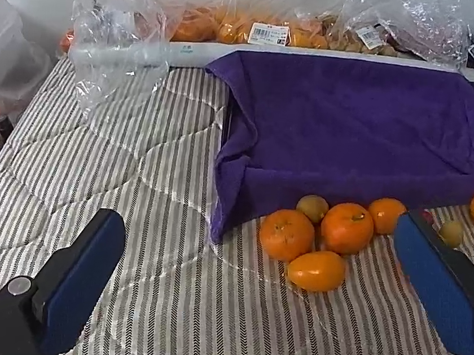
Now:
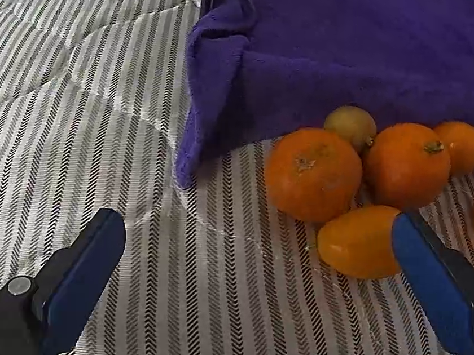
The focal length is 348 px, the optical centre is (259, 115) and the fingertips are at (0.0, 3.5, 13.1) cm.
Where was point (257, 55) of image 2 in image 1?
[256, 170]
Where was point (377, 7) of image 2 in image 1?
[346, 117]
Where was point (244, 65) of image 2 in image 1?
[246, 177]
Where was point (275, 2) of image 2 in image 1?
[272, 122]
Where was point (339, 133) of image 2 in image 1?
[303, 212]
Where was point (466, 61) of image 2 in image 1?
[417, 149]
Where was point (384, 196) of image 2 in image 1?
[328, 247]
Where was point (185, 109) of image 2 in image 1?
[215, 200]
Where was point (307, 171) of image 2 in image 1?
[279, 232]
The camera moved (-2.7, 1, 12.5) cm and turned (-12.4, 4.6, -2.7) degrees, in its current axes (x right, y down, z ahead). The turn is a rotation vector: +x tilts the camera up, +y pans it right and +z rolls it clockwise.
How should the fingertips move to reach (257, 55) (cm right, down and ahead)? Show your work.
In image 1: (256, 170)
Lens distortion: small
With the camera's turn undone = (256, 170) rotated by (12.4, -4.6, 2.7) degrees = (227, 93)
Shift in y = 93 - 55 = 38 px
Pixels from centre = 93 - 115 = -22 px
Depth = (focal length × move down - pixels from centre × move ahead) / shift = (348 × 1 - (-22) × 12.5) / 38 = (348 - (-275)) / 38 = 623 / 38 = 16.4 cm
Right of the camera = (x - centre x) × depth / focal length = (257 - 259) × 16.4 / 348 = -0.1 cm
Down from the camera = (y - centre y) × depth / focal length = (55 - 115) × 16.4 / 348 = -2.8 cm
Offset = (right, down, depth) - fingertips = (-0.1, -2.8, 16.4) - (0.0, 3.5, 13.1) = (-0.1, -6.3, 3.3) cm
Would closing now pinch that exact spot? no
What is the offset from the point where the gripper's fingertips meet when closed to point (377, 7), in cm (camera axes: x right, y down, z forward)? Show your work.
In image 1: (346, 117)
Lens distortion: too large to triangulate
Depth ≈ 26.1 cm
Right of the camera ≈ 9.6 cm
Down from the camera ≈ -8.8 cm
Offset = (right, down, depth) - fingertips = (9.6, -8.8, 26.1) - (0.0, 3.5, 13.1) = (9.6, -12.3, 13.0) cm
Would closing now pinch that exact spot? no
